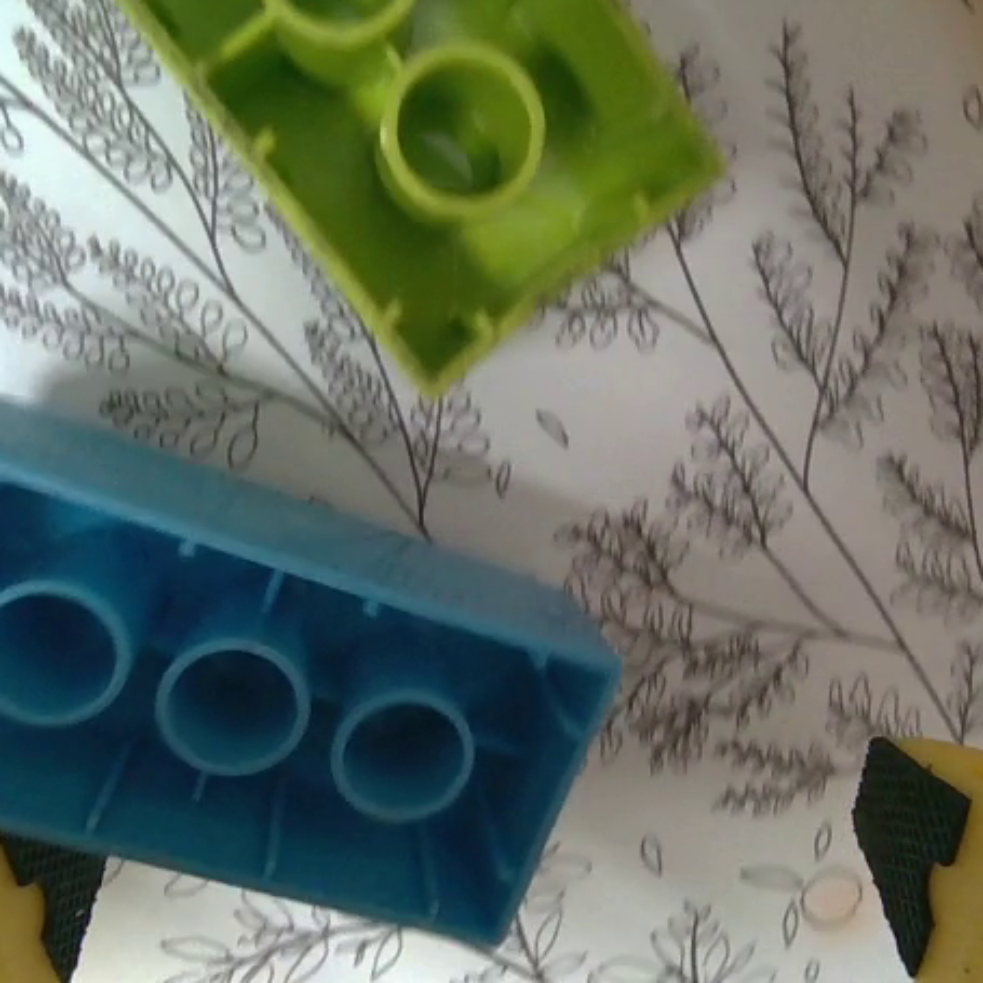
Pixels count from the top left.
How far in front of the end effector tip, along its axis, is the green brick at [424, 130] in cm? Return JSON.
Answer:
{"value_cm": 1.9}
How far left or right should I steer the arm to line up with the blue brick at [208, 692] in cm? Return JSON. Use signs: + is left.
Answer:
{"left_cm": 2.6}
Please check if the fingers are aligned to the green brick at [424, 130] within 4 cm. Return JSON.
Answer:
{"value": false}
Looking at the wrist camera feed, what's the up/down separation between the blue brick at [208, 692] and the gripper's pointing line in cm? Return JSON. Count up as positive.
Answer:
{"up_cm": 1.8}
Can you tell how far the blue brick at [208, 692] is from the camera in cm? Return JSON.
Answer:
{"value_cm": 8.0}
